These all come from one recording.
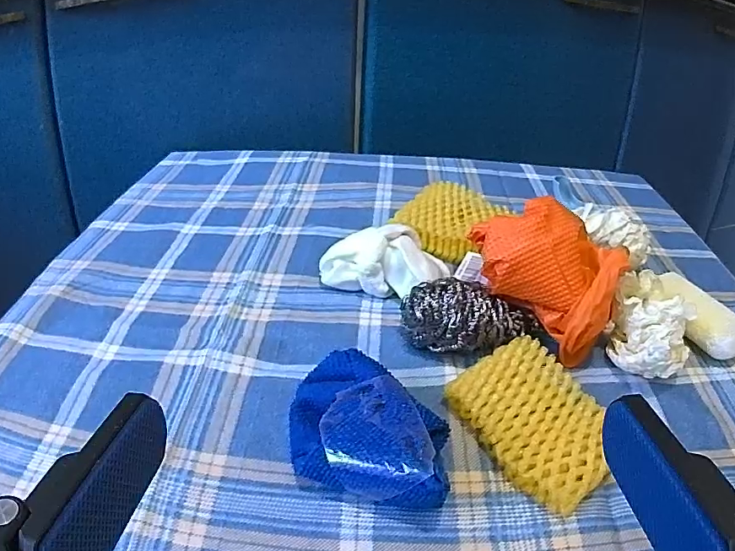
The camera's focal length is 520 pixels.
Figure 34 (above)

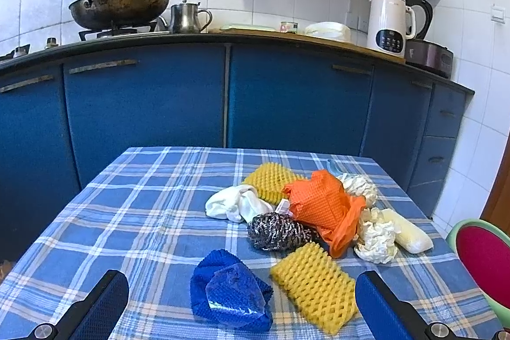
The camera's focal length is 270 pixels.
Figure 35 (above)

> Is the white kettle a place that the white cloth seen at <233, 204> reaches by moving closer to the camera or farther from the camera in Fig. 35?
farther
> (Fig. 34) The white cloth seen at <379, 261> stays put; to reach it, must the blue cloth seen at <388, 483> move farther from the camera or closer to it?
farther
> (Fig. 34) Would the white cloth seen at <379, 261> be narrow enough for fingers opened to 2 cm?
no
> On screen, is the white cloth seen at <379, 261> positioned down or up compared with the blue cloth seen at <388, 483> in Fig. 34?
up
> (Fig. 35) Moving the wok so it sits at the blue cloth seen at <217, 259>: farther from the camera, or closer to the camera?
closer
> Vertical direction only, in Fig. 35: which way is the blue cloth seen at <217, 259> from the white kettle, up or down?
down
